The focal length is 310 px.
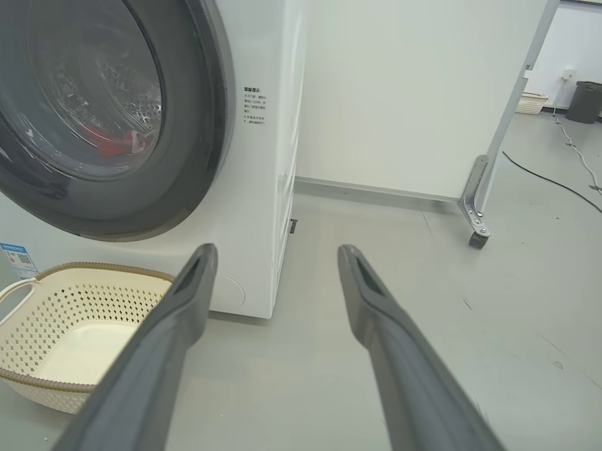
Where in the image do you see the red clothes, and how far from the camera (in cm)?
(111, 144), 50.0 cm

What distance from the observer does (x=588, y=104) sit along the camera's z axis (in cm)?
236.0

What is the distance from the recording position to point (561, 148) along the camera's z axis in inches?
71.81

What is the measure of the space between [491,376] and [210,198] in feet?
2.014

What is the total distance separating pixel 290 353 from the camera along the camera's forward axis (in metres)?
0.591

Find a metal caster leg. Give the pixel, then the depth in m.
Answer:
(475, 213), 1.023 m

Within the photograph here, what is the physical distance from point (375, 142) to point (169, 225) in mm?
731

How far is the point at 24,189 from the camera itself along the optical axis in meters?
0.419

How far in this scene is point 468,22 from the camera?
0.773 meters

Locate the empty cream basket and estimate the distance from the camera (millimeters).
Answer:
(9,373), 342 millimeters

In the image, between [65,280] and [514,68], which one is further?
[514,68]

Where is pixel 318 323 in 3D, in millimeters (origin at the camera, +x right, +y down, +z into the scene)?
(35, 206, 662)

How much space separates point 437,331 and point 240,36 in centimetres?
66.8

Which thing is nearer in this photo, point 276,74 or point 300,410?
point 276,74

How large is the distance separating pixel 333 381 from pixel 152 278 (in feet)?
1.224

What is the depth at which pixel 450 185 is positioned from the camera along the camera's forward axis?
40.92 inches

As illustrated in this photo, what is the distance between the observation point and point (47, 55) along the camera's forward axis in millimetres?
406

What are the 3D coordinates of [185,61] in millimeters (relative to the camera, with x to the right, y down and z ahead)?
(-126, -180, 322)

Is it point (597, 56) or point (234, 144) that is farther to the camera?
point (597, 56)

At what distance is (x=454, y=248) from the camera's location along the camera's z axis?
958 millimetres

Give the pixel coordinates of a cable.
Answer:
[597,207]
